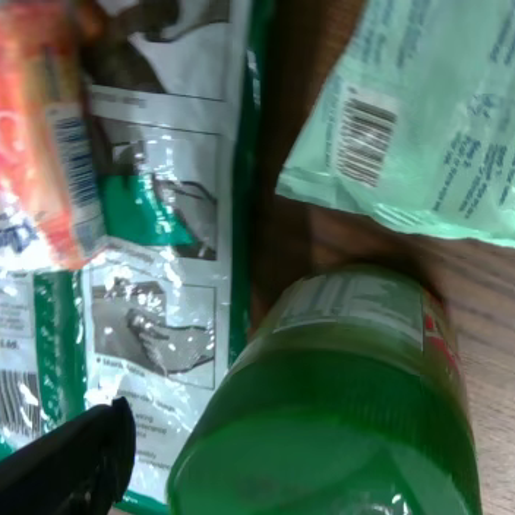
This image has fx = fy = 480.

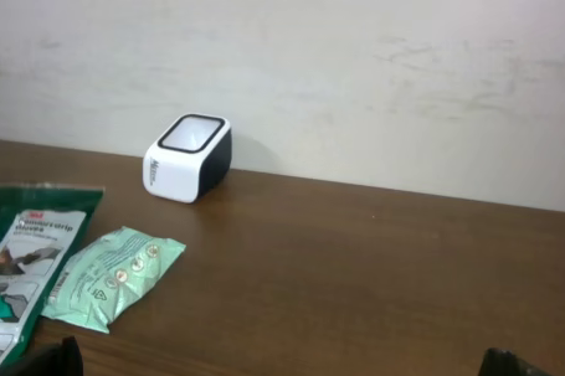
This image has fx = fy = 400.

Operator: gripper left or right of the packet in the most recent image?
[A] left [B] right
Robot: B
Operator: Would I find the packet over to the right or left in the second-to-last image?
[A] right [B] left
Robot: A
